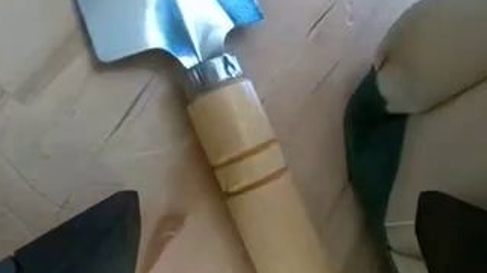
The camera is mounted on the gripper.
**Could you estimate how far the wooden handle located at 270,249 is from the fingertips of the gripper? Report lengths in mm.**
12 mm.

